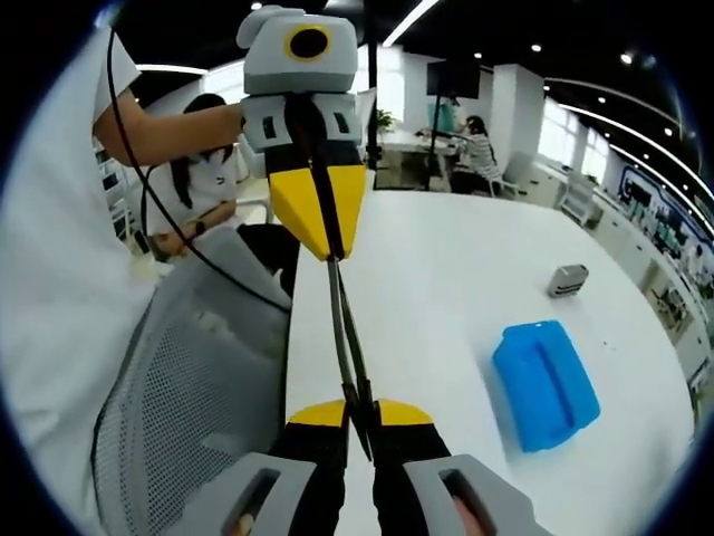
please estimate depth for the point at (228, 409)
20.2cm
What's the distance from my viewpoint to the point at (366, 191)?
65.6cm
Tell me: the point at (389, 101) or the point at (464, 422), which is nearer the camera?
the point at (464, 422)
